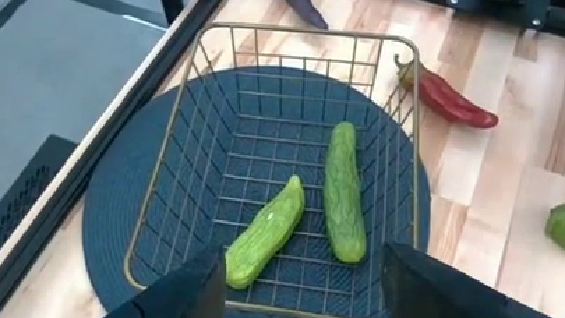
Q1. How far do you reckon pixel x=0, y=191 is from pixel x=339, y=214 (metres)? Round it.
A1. The distance is about 1.41 m.

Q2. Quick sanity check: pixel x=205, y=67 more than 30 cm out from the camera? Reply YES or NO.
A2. YES

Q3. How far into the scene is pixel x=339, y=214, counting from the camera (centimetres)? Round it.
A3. Approximately 45 cm.

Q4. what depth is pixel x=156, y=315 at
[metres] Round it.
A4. Roughly 0.07 m.

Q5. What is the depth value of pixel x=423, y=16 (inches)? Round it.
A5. Estimated at 26 in.

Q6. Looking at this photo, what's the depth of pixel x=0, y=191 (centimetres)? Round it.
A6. Looks like 145 cm.

